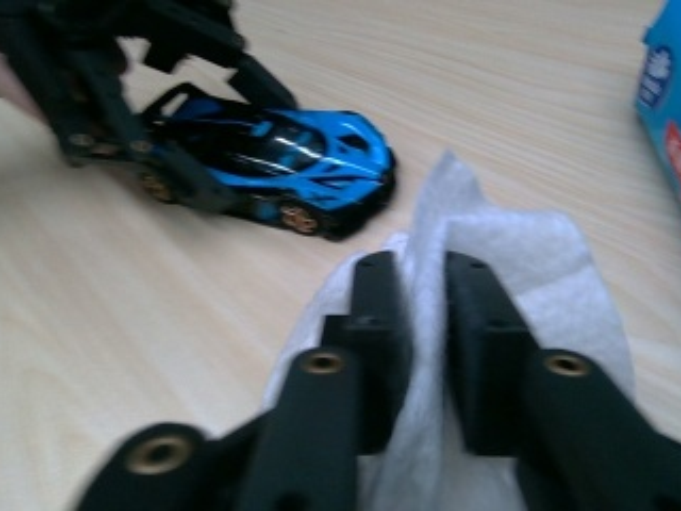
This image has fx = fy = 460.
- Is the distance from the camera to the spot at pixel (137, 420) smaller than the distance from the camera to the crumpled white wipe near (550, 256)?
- No.
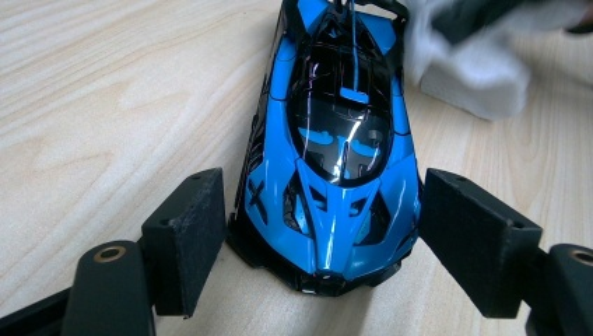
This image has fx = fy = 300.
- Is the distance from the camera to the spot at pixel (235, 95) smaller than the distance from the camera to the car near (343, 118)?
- No.
